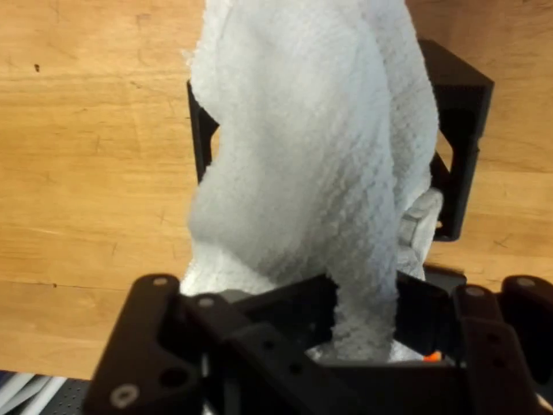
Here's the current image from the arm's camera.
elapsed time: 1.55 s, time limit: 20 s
(1) So is pixel 186,187 further from the camera than 500 millimetres, would you say?
Solution: No.
(2) Estimate how far from the lens the towel near 302,132 is. [mm]
Solution: 129 millimetres.
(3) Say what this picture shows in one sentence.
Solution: A black gripper holds a white, fluffy cloth above a black frame-like object on a wooden surface.
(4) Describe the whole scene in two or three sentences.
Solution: A white, textured cloth hangs from the jaws of a black gripper at the bottom of the view. The cloth partly covers a black object with openings in its sides, which sits on a light wooden surface. Some white cable-like strands are visible in the lower left corner.
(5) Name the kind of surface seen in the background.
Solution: It is a light brown wooden surface.
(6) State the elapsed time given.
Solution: 1.55 s
